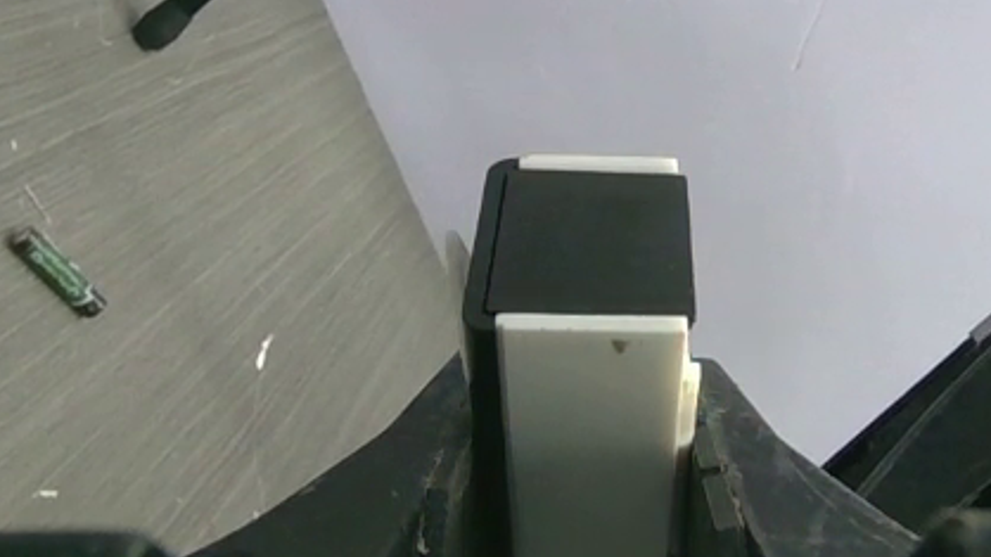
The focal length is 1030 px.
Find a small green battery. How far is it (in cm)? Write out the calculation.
Location: (29, 242)
Edges: (15, 231), (99, 311)
Size in the image = √((99 - 15)² + (311 - 231)²) = 116 px
True size ≈ 4.4 cm
Depth = focal length · true size / size in the image = 1030 · 4.4 / 116 = 39.1 cm
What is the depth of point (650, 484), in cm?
10.9
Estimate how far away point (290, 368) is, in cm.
54.2
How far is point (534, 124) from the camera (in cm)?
79.3
